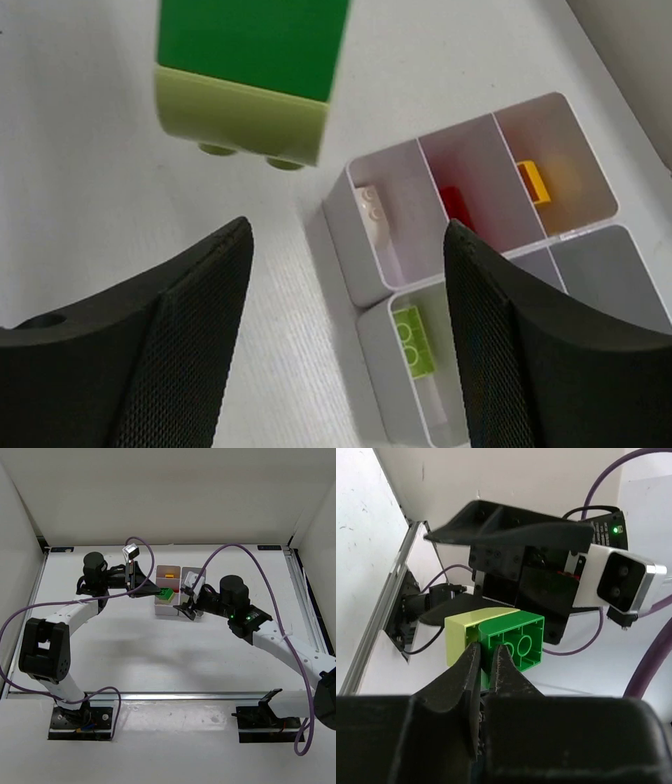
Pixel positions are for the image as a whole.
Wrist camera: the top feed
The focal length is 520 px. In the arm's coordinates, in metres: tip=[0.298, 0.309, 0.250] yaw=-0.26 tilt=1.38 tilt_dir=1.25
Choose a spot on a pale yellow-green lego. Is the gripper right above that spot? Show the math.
Pale yellow-green lego: at (243, 121)
Going straight down, the gripper lands at: (244, 350)
Error right in the image ≈ -0.036 m
Error up in the image ≈ -0.001 m
Image right, in the arm's axes = (cos(yaw), sin(yaw)) = (cos(-0.26), sin(-0.26)) = (0.966, -0.257)
Image up, in the arm's axes = (-sin(yaw), cos(yaw)) = (0.257, 0.966)
Move = error right × image right + error up × image up = -0.036 × (0.966, -0.257) + (-0.001) × (0.257, 0.966) = (-0.035, 0.008) m
New position = tip + move = (0.298, 0.309) + (-0.035, 0.008) = (0.263, 0.317) m
Distance to move = √((-0.035)² + 0.008²) = 0.036 m
Lined up (within 0.02 m)? 0.036 ≥ 0.02, so no
